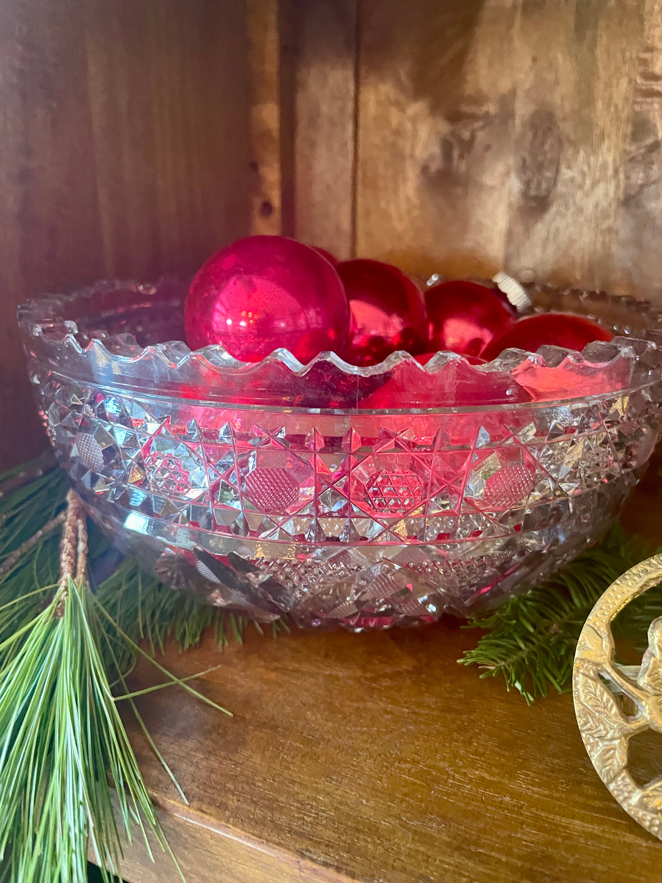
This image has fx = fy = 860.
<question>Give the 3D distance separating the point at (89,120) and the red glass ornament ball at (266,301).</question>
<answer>0.168 m</answer>
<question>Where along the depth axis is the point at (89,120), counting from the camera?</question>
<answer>0.405 m</answer>
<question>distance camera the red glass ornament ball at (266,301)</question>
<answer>0.305 m</answer>
